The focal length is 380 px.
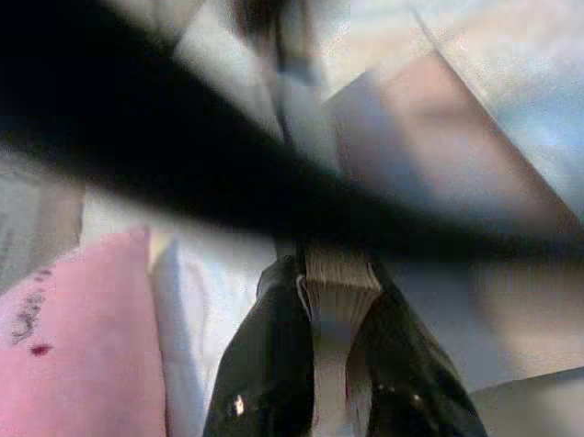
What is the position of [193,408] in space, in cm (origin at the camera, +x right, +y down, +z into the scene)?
(-6.4, 12.3, 23.9)

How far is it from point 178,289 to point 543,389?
27.3cm

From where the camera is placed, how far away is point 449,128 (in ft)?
0.66

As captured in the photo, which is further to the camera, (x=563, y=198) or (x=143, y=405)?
(x=143, y=405)

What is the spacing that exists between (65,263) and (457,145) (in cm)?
29.8

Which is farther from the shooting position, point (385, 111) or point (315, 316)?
point (385, 111)

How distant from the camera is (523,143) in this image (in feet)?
0.56

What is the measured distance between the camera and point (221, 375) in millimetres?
65

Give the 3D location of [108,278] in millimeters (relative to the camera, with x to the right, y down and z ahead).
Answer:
(-142, 47, 286)

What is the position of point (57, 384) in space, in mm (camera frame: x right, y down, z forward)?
(-127, 90, 200)

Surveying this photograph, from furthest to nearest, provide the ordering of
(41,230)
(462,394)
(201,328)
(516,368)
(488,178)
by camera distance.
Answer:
1. (41,230)
2. (201,328)
3. (488,178)
4. (516,368)
5. (462,394)

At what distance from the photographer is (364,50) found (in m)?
0.30

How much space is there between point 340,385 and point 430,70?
0.711 ft

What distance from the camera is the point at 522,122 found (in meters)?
0.18

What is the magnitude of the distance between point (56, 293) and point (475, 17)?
0.34 metres

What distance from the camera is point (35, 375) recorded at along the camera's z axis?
8.03 inches

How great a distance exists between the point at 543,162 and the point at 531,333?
75 mm

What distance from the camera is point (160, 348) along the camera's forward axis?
0.989 ft

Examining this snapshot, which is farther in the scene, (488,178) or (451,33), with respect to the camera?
(451,33)

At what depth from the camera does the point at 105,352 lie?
226mm

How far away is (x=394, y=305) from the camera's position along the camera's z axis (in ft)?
0.23

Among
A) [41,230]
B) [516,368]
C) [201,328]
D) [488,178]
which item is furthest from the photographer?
[41,230]
